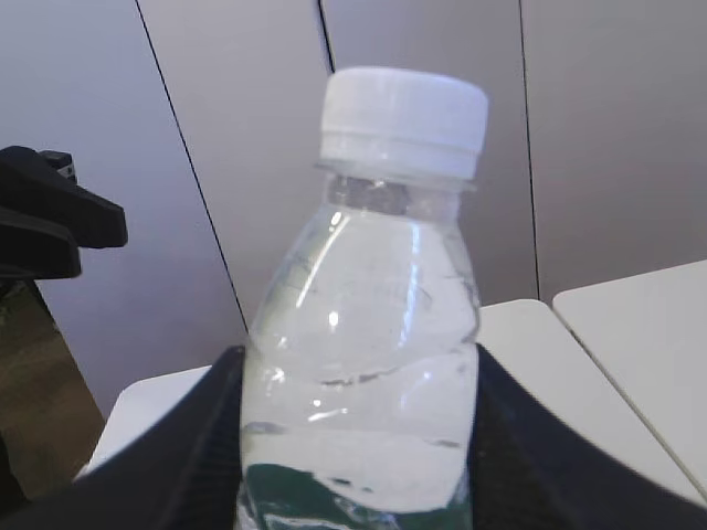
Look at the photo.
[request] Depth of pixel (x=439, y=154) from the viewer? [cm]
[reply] about 10.0 cm
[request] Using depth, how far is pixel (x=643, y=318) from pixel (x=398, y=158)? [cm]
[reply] about 72.5 cm
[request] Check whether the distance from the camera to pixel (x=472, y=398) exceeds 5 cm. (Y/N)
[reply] Y
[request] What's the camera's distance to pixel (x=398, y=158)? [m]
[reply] about 0.099 m
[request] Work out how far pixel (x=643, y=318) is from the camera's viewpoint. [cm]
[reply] about 71.4 cm
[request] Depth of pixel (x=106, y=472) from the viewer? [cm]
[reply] about 7.3 cm
